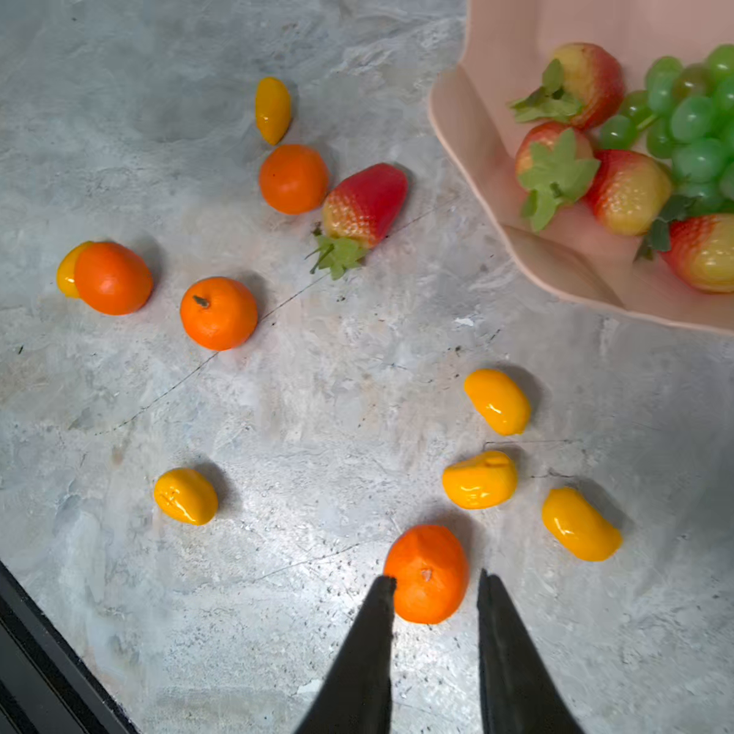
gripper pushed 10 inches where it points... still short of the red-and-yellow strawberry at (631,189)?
No.
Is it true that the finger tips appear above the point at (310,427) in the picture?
No.
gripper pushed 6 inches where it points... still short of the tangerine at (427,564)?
No.
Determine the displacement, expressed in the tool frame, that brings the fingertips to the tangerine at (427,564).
0.1 inches left, 3.2 inches down and 2.9 inches forward.
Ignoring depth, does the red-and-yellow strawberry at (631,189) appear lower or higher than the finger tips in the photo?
Higher.
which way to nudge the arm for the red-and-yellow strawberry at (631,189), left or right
Right.
